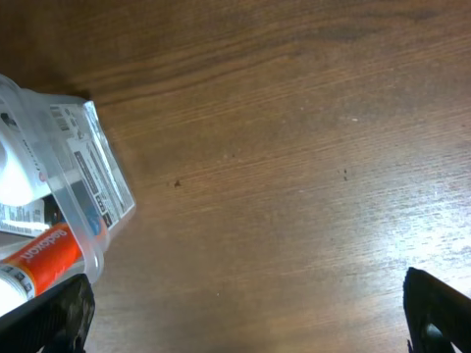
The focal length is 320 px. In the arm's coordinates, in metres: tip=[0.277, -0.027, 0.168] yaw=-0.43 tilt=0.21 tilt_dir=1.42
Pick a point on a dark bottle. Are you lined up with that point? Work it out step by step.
Dark bottle: pixel (27, 220)
Going straight down, the gripper lands at: (249, 169)
Gap right in the picture ≈ -0.176 m
Gap up in the picture ≈ -0.038 m
Picture right, in the arm's axes = (cos(yaw), sin(yaw)) = (cos(-0.43), sin(-0.43)) = (0.909, -0.417)
Picture up, in the arm's axes = (-sin(yaw), cos(yaw)) = (0.417, 0.909)
Move = gap right × picture right + gap up × picture up = -0.176 × (0.909, -0.417) + (-0.038) × (0.417, 0.909) = (-0.176, 0.039) m
Target = tip + move = (0.277, -0.027) + (-0.176, 0.039) = (0.101, 0.012) m
Length of the move = √((-0.176)² + 0.039²) = 0.180 m
Lined up (within 0.02 m)? 0.180 ≥ 0.02, so no
